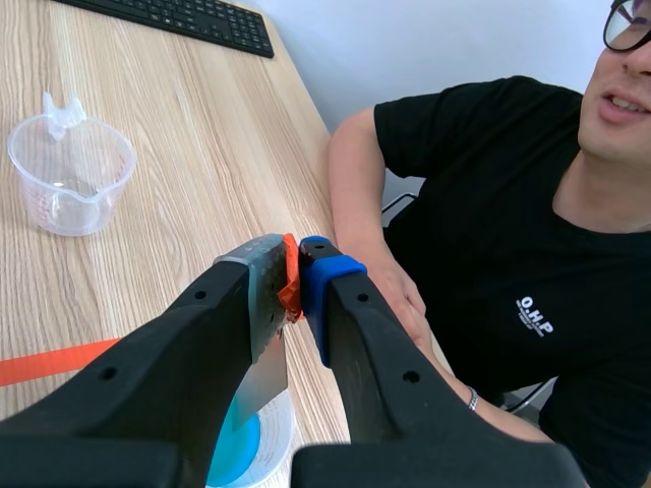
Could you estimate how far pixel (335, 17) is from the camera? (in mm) Around 788 millimeters
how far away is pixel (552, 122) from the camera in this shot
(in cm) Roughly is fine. Around 51 centimeters
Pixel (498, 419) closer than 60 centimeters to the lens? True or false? True
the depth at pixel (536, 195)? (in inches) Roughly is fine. Around 20 inches
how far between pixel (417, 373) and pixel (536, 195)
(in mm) Around 517 millimeters
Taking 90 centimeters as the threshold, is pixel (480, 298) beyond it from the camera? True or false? False
